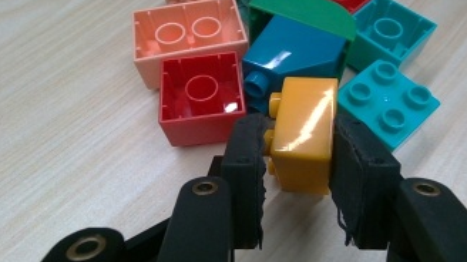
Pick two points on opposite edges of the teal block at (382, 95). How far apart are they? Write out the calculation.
Physical size ≈ 3.1 cm
Edge pixels: (358, 74), (418, 127)
Apparent size = √((418 - 358)² + (127 - 74)²) = 80 px
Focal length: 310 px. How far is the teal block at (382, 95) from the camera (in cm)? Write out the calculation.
Depth = focal length × physical size / apparent size = 310 × 3.1 / 80 = 12.0 cm
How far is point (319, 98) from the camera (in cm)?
9.3
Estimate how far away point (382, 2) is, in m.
0.149
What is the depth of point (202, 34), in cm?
14.4
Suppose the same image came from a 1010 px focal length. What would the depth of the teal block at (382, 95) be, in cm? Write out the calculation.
Depth = focal length × physical size / apparent size = 1010 × 3.1 / 80 = 39.1 cm
